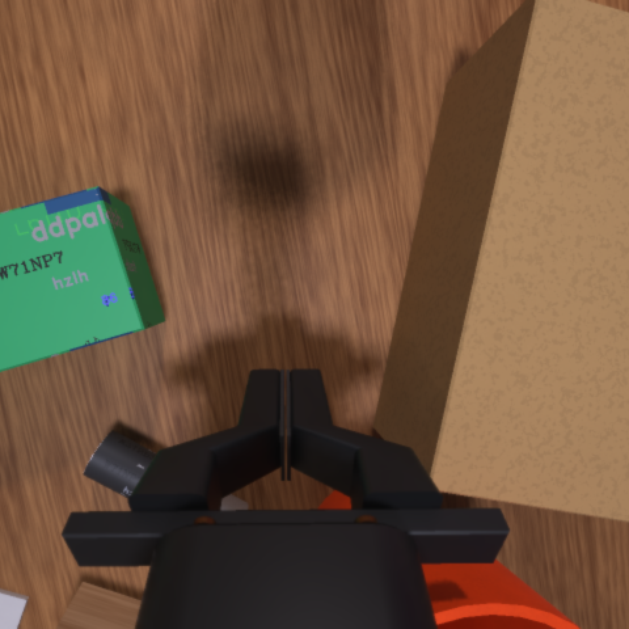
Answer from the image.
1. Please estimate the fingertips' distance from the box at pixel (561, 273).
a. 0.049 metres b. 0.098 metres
b
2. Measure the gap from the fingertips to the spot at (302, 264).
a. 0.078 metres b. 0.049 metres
a
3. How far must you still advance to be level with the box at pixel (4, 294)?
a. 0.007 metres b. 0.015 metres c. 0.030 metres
c
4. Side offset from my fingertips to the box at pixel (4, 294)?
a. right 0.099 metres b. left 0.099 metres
b
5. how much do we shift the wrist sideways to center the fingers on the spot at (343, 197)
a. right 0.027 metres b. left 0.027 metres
a
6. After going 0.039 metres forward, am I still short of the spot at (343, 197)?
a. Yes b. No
a
